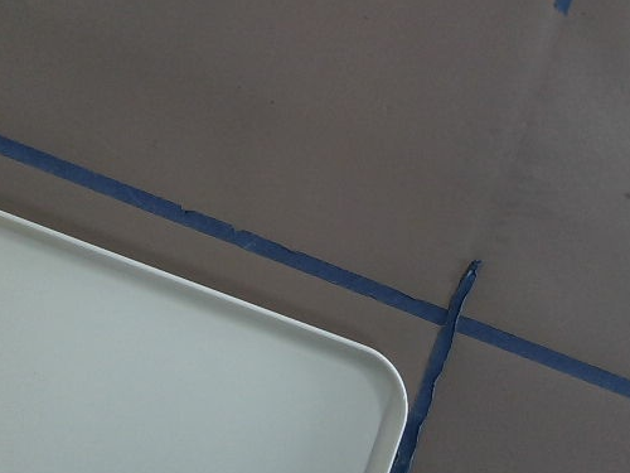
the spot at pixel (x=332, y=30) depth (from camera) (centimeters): 35.6
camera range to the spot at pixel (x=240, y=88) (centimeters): 34.8
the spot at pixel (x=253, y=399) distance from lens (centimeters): 32.5
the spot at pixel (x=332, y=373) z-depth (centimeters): 32.8
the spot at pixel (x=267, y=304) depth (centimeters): 33.4
